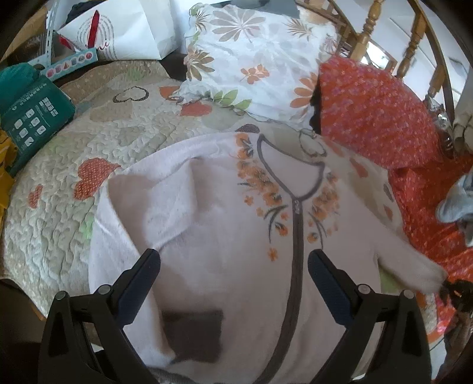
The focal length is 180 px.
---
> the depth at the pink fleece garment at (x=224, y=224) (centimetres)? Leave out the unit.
26.4
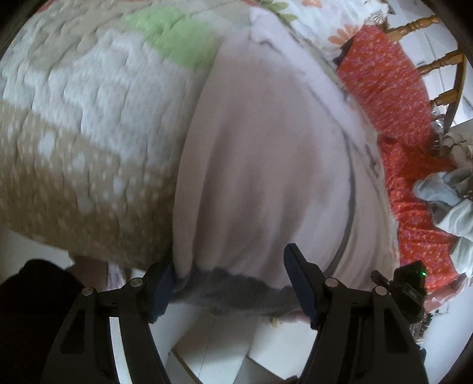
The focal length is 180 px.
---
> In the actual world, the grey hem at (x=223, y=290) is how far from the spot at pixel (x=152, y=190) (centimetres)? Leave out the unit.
8.9
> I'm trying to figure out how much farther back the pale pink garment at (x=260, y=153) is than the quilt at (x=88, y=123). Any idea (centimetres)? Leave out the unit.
6.3
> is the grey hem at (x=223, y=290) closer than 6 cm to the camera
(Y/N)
N
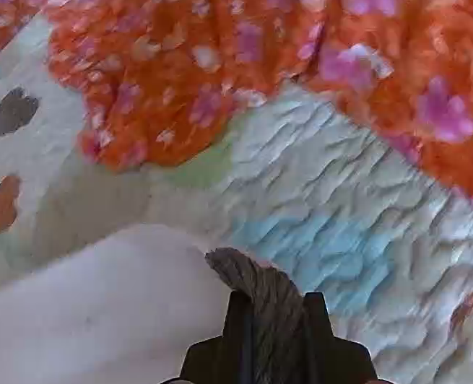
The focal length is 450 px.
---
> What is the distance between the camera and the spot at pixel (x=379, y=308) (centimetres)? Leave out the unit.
19.2
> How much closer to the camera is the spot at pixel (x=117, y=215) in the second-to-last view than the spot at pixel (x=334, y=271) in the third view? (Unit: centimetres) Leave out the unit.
12.3
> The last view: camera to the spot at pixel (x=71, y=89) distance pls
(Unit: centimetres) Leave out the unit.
40.4
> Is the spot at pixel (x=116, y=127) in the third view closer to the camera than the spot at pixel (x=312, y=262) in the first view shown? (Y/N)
N
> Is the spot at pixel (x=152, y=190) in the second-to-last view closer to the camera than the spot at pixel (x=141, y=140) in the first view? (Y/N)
Y
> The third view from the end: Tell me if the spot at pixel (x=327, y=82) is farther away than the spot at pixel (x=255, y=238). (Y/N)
Y
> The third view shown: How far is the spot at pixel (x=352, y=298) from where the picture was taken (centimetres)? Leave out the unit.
20.0
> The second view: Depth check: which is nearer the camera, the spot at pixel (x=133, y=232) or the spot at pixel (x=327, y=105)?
spot at pixel (x=133, y=232)
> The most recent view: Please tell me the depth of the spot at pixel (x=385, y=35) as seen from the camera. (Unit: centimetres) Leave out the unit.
16.4
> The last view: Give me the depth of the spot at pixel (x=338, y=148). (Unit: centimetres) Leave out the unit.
24.5
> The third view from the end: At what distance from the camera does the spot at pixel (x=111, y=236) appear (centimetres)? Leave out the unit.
16.2
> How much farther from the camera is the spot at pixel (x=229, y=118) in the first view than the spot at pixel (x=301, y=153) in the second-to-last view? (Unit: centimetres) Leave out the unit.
29.0
